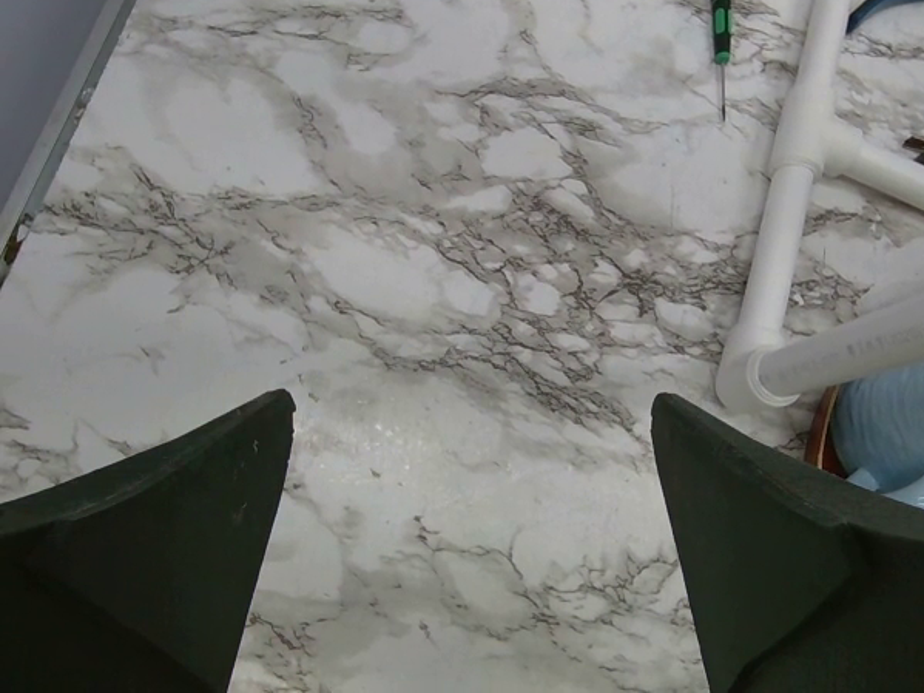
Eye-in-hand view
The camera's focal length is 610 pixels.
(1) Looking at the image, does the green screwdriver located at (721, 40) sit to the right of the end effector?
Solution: Yes
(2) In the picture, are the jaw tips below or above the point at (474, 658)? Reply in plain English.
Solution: In the picture, the jaw tips are above the point at (474, 658).
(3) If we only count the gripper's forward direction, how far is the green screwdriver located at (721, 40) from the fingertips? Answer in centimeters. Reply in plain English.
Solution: 36.0 centimeters in the pointing direction.
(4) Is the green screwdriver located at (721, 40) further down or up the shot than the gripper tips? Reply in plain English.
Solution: In the shot, the green screwdriver located at (721, 40) appears further up.
